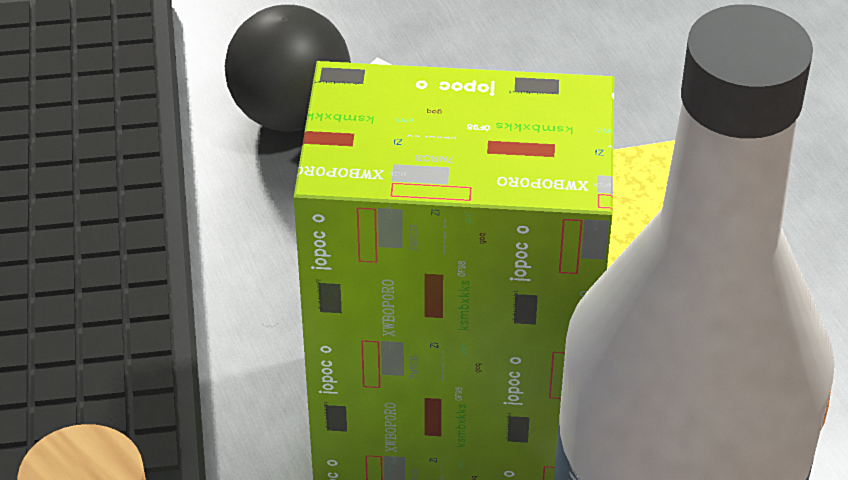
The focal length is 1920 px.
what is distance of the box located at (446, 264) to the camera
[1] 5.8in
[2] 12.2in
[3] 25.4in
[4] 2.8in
[3] 25.4in
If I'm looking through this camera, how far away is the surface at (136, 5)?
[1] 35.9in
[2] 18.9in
[1] 35.9in
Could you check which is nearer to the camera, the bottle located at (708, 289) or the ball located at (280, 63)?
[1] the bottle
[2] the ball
[1] the bottle
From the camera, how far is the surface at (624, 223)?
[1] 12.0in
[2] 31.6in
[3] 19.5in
[2] 31.6in
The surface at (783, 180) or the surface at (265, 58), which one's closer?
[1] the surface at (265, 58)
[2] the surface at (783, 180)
[2] the surface at (783, 180)
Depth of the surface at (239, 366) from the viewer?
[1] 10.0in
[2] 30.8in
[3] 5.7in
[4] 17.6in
[2] 30.8in
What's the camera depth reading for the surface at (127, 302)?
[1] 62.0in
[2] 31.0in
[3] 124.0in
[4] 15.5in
[2] 31.0in
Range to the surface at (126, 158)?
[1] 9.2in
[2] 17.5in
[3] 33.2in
[3] 33.2in
